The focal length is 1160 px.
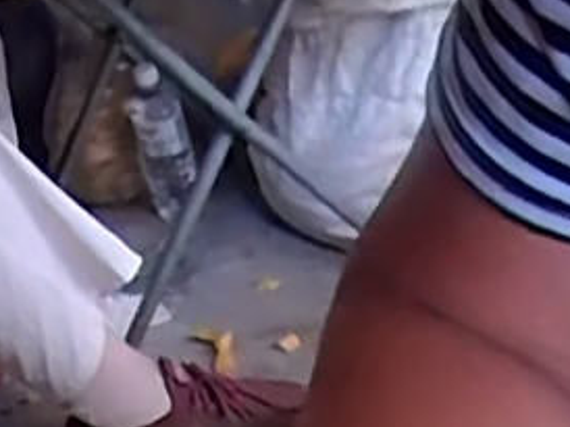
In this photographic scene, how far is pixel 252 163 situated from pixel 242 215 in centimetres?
7.7

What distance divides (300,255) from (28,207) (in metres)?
0.59

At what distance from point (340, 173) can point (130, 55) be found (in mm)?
329

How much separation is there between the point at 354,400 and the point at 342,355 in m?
0.02

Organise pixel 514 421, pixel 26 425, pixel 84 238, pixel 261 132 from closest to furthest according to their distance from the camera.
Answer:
pixel 514 421 < pixel 84 238 < pixel 26 425 < pixel 261 132

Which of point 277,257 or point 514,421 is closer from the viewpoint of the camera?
point 514,421

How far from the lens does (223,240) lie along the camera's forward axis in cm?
140.2

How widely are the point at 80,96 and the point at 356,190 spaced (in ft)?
1.18

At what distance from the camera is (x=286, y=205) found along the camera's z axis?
132.9 cm

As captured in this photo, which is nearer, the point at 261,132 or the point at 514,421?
the point at 514,421

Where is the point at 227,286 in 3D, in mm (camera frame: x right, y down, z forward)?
(-66, 84, 1334)

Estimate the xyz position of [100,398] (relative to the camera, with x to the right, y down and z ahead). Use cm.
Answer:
(-15.6, 15.7, 96.9)

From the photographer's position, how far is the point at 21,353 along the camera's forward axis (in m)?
0.92

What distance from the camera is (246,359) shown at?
3.927ft

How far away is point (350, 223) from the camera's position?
1318 millimetres

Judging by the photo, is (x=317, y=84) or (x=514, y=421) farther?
(x=317, y=84)

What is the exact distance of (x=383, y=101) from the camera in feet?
4.01

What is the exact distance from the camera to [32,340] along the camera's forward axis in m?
0.92

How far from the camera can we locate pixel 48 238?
90.5 centimetres

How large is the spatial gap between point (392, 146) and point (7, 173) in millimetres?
497

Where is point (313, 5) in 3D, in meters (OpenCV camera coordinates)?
(0.028, -0.213, 1.217)

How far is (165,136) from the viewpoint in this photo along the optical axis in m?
1.42

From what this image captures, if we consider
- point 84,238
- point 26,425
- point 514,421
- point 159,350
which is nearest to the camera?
point 514,421
